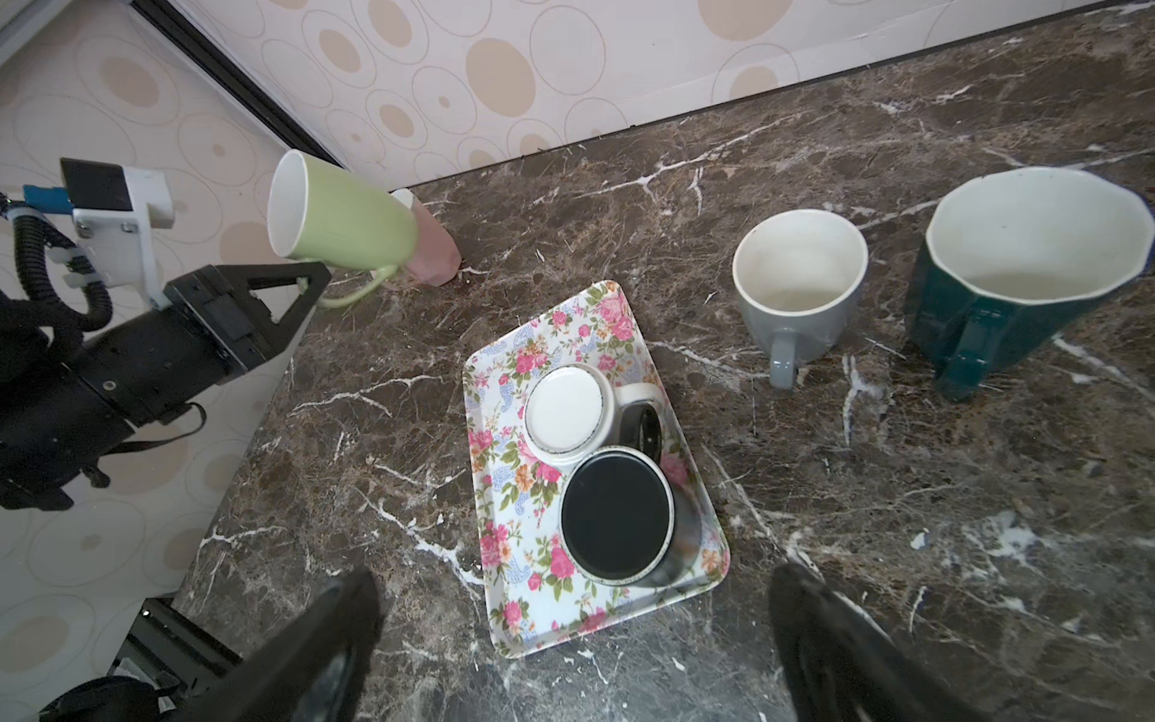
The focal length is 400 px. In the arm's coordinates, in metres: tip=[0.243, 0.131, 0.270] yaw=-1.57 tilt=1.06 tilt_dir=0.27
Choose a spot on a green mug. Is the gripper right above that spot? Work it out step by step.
Green mug: pixel (349, 219)
Going straight down, the gripper lands at: (727, 604)
Offset right in the image ≈ -0.233 m
Offset up in the image ≈ 0.269 m
Image right, in the arm's axes = (cos(yaw), sin(yaw)) = (cos(-1.57), sin(-1.57)) = (0.001, -1.000)
Image up, in the arm's axes = (-sin(yaw), cos(yaw)) = (1.000, 0.001)
Move = offset right × image right + offset up × image up = -0.233 × (0.001, -1.000) + 0.269 × (1.000, 0.001) = (0.269, 0.233) m
Goal = tip + move = (0.243, 0.131) + (0.269, 0.233) = (0.512, 0.364) m
Distance to move = √(0.269² + 0.233²) = 0.356 m
Lined up (within 0.02 m)? 0.356 ≥ 0.02, so no
